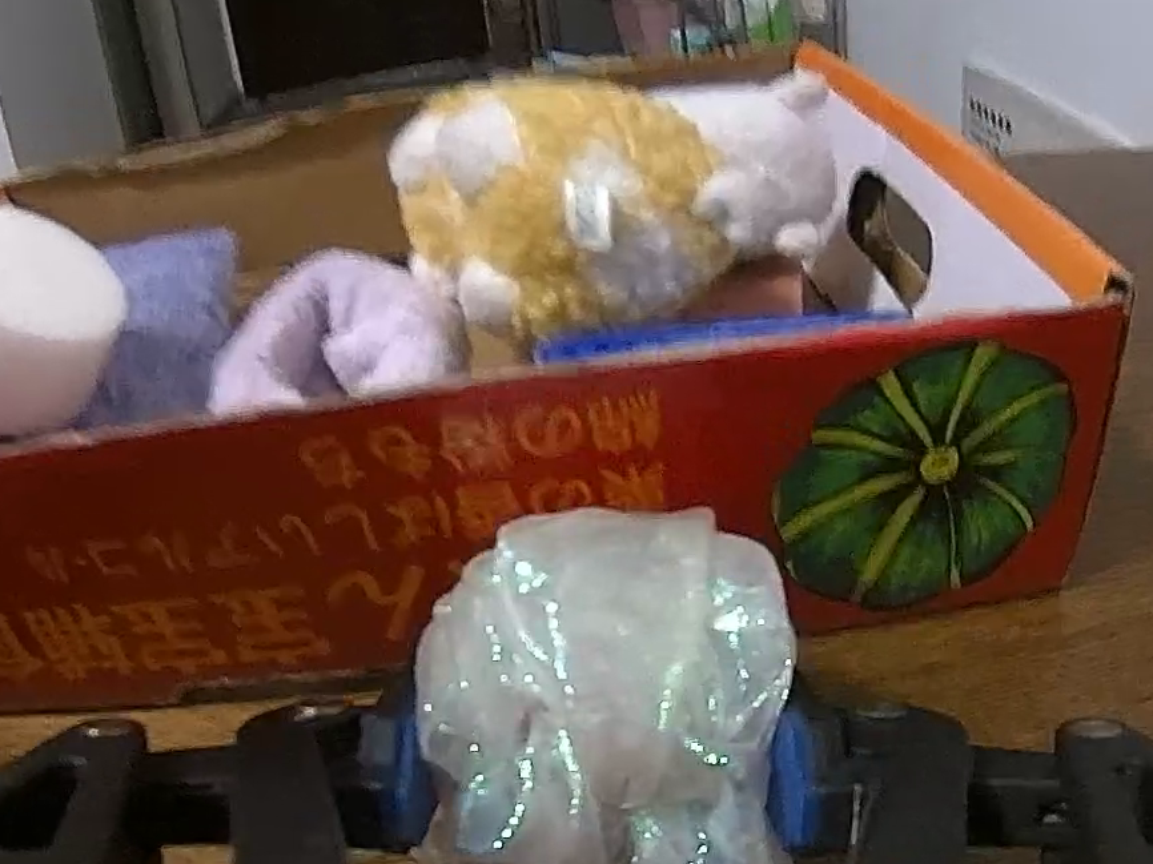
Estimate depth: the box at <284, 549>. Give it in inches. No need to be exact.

About 7 inches

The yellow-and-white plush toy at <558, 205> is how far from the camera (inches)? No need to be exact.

About 7 inches

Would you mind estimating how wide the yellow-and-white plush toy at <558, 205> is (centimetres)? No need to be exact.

About 5 centimetres

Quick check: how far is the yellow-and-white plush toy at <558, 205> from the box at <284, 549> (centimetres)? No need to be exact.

About 8 centimetres

